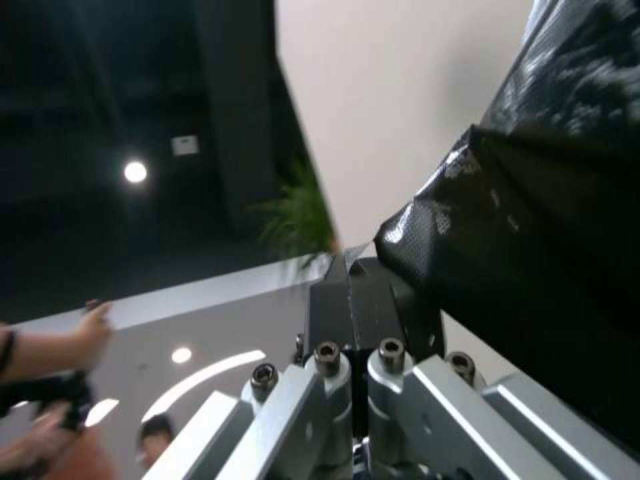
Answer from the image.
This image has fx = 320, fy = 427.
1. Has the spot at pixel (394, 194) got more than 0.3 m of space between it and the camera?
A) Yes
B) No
A) Yes
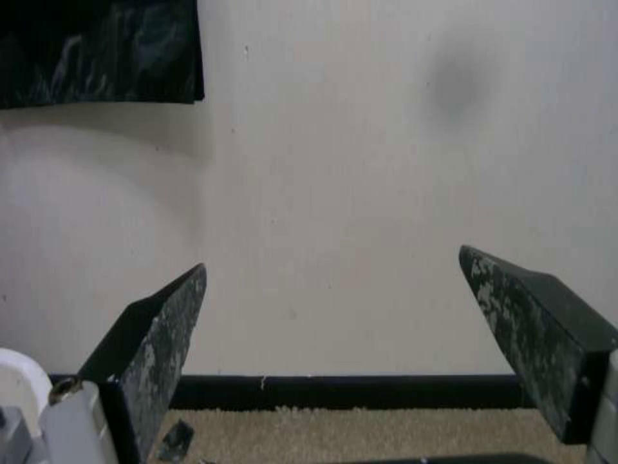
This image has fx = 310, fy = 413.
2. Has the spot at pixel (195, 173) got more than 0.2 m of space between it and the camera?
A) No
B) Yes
B) Yes
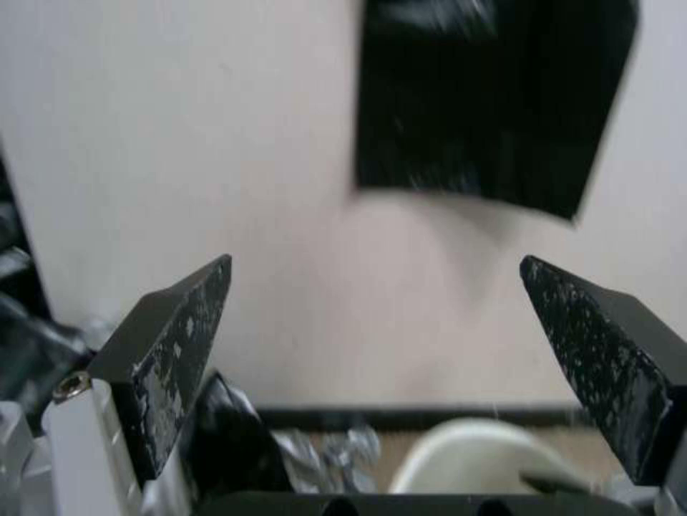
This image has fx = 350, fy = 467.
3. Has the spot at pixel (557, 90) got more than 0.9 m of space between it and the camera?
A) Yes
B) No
B) No
